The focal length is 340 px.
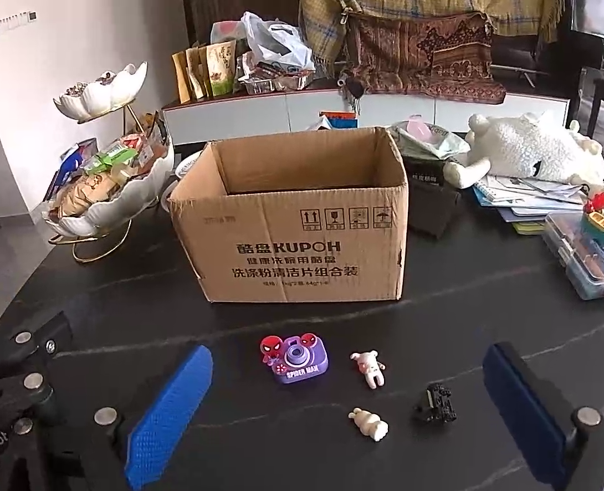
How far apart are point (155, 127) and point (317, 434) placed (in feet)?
1.98

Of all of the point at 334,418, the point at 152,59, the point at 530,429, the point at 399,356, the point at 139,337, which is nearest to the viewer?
the point at 530,429

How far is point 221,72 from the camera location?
1.47 meters

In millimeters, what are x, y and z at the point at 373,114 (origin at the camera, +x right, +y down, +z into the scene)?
(297, -567, 1375)

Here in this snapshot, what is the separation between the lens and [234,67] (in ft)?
4.94

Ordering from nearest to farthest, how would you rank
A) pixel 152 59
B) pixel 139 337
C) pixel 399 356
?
pixel 399 356
pixel 139 337
pixel 152 59

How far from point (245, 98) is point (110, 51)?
6.279 ft

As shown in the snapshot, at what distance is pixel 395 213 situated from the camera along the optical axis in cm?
29.7

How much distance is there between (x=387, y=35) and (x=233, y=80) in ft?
2.52

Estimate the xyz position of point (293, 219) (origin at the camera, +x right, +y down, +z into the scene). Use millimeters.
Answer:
(-8, -24, 313)

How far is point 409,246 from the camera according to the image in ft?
1.46

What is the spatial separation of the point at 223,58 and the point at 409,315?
1558 millimetres

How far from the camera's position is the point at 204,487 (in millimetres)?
237

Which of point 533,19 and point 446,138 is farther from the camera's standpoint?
point 533,19

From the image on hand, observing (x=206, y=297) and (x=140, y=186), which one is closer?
(x=206, y=297)

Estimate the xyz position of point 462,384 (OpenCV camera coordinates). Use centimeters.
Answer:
(14.9, 13.5, 27.8)

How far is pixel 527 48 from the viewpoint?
3.902ft

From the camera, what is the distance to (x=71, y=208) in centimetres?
44.9

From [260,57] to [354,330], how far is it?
4.781 feet

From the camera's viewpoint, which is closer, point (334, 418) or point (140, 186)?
point (334, 418)

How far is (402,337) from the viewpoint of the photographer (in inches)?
13.24

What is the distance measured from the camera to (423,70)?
1391 millimetres

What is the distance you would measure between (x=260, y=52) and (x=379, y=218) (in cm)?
142.8
